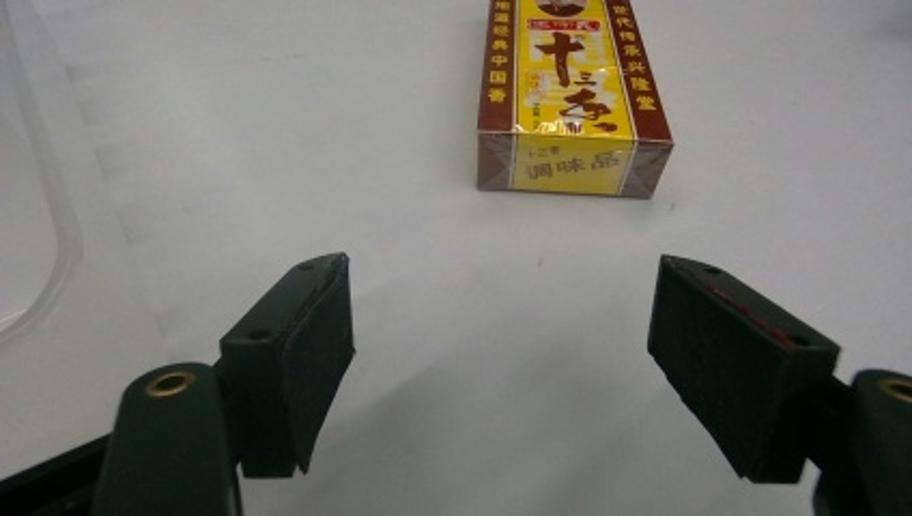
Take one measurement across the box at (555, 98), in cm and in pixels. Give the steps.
Real span ≈ 5.7 cm
Opposite edges: (480, 98), (659, 98)
Span in the image = 659 - 480 = 179 px
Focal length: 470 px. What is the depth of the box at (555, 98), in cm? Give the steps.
Distance from the camera = focal length * real span / span in the image = 470 * 5.7 / 179 = 15.0 cm
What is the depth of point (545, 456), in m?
0.10
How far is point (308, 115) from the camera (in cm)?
18.3
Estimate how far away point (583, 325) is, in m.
0.13
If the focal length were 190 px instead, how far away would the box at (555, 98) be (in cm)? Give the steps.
Distance from the camera = focal length * real span / span in the image = 190 * 5.7 / 179 = 6.1 cm
